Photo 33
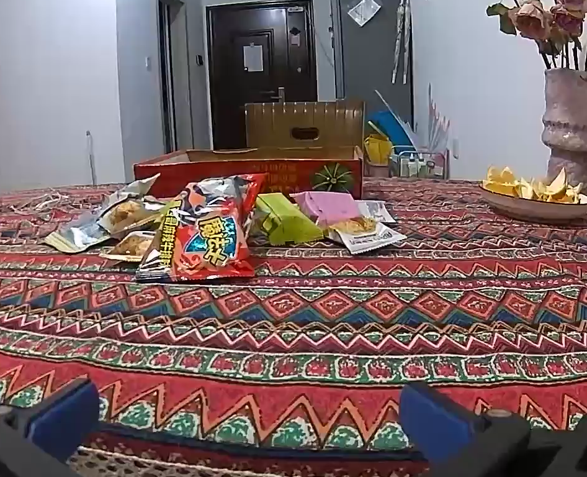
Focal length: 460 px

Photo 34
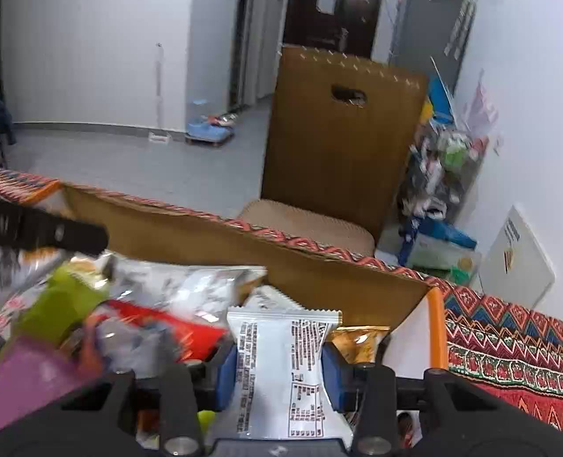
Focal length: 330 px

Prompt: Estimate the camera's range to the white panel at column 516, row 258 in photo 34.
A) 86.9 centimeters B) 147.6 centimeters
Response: A

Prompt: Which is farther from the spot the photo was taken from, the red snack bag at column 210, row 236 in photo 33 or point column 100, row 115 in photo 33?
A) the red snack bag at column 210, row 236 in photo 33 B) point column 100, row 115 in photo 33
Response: B

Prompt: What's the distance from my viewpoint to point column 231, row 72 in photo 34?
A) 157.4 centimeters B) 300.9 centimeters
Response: B

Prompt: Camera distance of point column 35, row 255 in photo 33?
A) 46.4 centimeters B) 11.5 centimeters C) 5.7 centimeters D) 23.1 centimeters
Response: A

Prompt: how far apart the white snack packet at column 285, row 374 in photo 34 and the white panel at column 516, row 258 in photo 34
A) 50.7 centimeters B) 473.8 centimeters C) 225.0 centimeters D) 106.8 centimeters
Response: D

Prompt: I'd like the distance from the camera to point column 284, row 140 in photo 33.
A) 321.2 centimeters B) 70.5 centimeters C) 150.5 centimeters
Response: C

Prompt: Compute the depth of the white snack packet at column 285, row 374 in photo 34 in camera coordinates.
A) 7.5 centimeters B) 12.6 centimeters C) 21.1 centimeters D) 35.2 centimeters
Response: B

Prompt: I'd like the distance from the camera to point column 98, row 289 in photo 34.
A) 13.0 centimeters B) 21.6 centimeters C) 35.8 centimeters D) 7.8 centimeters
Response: B

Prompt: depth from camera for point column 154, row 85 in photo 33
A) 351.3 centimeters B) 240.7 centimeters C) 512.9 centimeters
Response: A

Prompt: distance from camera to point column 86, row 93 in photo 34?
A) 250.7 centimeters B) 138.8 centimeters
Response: A

